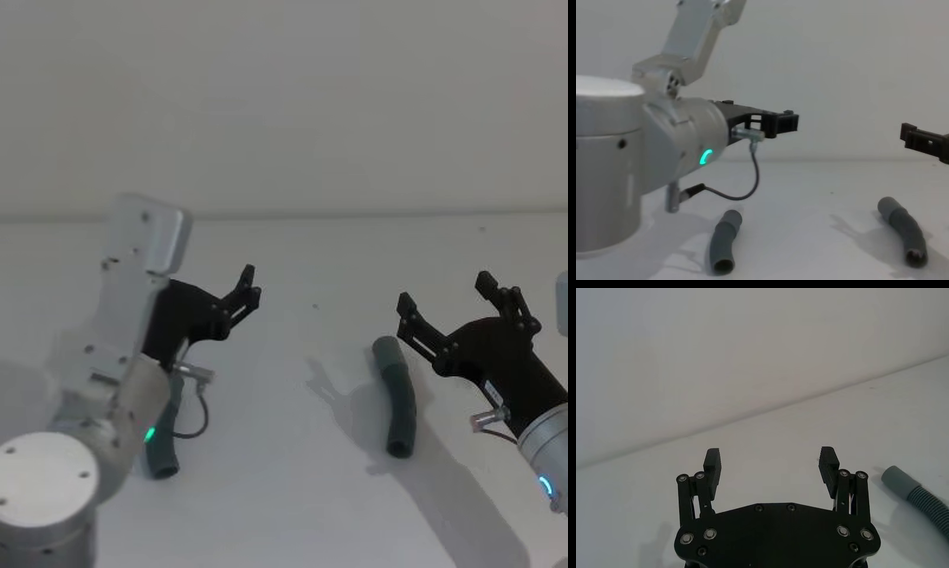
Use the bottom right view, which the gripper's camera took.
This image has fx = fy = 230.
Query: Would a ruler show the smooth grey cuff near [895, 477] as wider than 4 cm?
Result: nope
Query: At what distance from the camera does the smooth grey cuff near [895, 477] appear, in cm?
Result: 28.1 cm
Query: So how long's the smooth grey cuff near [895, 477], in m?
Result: 0.037 m
